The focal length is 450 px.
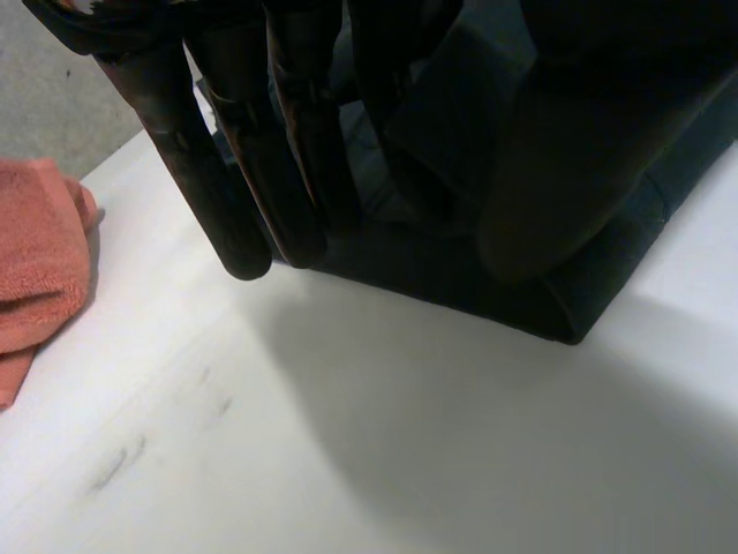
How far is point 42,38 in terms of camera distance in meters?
0.540

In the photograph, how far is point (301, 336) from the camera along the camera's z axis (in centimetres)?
16.8

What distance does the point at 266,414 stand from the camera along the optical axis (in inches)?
5.97

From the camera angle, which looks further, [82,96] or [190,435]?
[82,96]

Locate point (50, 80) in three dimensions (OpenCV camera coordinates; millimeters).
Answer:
(-398, -250, 558)

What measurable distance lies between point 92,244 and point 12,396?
0.149 m

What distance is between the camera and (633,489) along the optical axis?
0.098 metres

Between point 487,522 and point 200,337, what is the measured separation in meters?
0.143

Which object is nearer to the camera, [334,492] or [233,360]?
[334,492]

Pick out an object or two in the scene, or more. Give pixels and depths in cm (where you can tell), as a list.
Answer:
- orange towel (36, 253): 27.5 cm
- shorts (484, 287)

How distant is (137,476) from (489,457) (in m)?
0.126

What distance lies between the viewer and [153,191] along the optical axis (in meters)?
0.376

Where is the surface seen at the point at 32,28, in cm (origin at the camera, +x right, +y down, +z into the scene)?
(-40.0, -30.0, 53.4)

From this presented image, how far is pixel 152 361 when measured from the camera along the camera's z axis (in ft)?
0.672

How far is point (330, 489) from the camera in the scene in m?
0.123

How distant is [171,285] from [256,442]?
132 millimetres

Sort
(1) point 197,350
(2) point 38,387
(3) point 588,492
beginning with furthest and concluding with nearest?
(2) point 38,387 > (1) point 197,350 > (3) point 588,492

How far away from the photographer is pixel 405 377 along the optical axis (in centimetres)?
13.7
